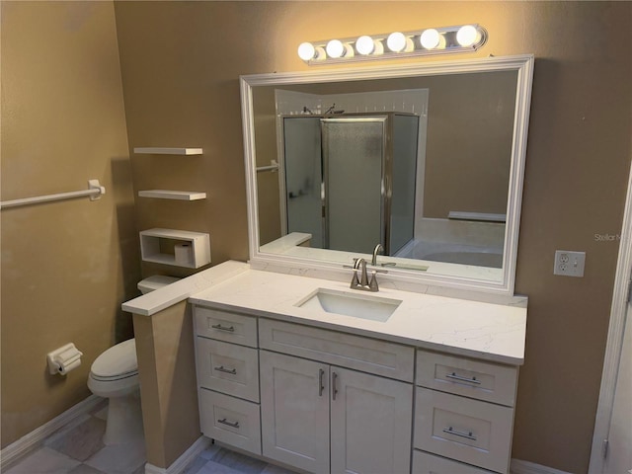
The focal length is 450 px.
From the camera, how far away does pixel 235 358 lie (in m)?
2.03

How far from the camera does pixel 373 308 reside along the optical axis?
209cm

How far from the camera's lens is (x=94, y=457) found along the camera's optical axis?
2236 mm

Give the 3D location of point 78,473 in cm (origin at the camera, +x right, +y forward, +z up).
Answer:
(-113, 214, -112)

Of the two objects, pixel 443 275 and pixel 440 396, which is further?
pixel 443 275

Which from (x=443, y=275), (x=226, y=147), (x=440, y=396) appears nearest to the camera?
(x=440, y=396)

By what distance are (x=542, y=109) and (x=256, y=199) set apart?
1396 mm

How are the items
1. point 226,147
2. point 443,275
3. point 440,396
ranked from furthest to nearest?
point 226,147
point 443,275
point 440,396

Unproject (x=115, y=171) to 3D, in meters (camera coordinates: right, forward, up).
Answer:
(-1.17, 2.63, 0.38)

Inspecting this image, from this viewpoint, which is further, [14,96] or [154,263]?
[154,263]

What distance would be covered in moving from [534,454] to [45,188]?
8.65 feet

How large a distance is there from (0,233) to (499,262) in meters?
2.26

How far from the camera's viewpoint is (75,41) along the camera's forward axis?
2326mm

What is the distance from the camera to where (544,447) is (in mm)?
1987

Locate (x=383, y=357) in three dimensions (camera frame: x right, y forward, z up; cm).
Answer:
(26, 171, -46)

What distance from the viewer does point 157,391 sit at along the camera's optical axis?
76.5 inches

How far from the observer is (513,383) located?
1.53 m

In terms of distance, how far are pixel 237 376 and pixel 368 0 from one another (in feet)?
5.75

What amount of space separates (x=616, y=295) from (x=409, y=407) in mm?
914

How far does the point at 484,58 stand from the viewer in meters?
1.77

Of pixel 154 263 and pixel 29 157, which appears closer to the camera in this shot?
pixel 29 157

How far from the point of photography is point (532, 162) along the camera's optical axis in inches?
70.6

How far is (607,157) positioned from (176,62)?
208 centimetres
